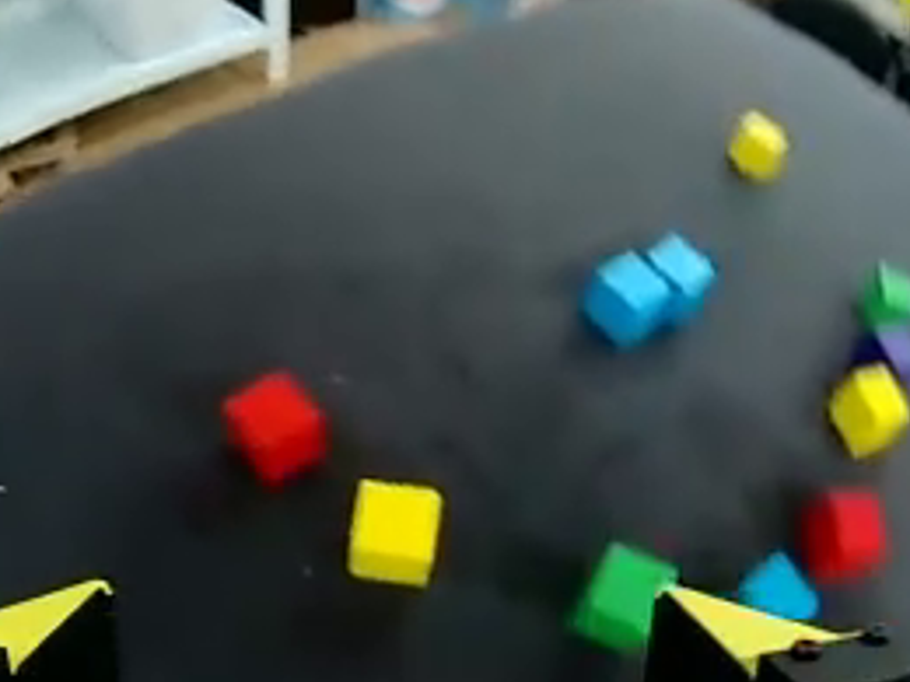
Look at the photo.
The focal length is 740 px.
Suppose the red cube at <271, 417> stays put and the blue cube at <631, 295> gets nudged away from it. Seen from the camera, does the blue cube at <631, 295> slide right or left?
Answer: right
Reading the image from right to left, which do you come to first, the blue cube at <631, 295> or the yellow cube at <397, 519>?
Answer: the blue cube
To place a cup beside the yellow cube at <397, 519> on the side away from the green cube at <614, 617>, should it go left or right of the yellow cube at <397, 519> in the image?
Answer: left
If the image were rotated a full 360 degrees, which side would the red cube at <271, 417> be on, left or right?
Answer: left
